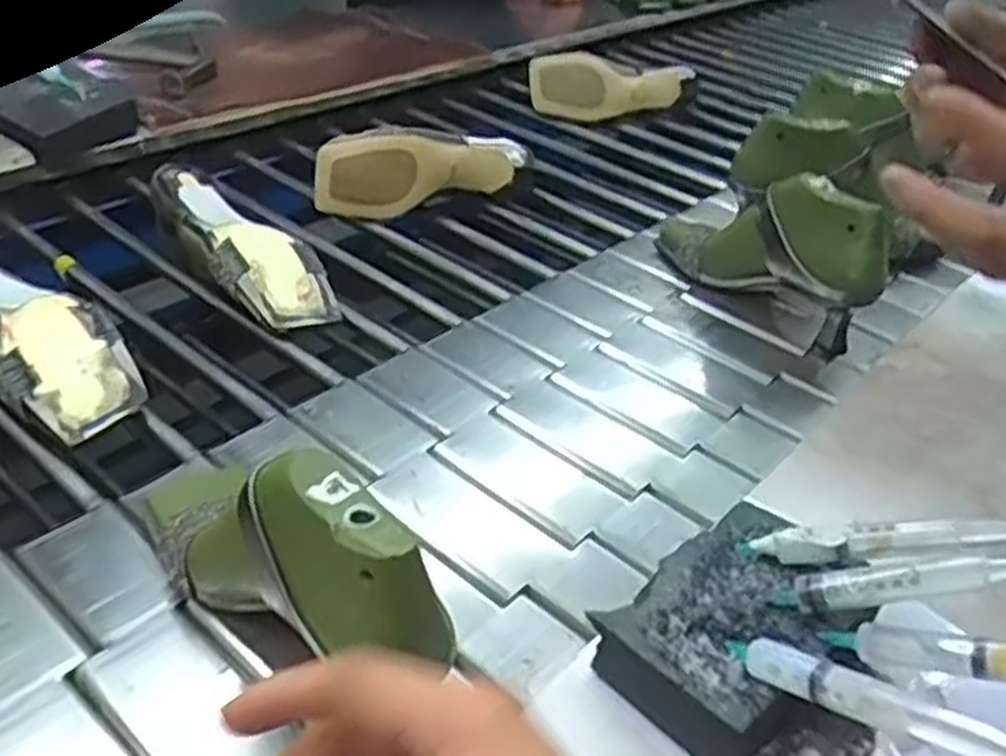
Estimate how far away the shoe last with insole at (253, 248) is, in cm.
78.1
